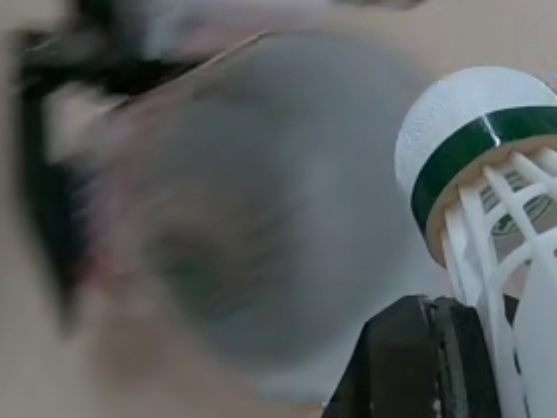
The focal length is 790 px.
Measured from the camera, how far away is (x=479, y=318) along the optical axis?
74mm

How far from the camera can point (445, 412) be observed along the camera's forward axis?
0.203 ft

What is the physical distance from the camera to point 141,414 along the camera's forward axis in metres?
0.253

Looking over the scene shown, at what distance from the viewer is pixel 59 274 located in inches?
9.75

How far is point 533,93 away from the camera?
9.9 centimetres

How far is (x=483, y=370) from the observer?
0.066 meters

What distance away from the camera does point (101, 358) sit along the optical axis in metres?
0.263

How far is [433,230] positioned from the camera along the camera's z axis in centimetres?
9.5

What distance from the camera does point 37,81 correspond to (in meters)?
0.242
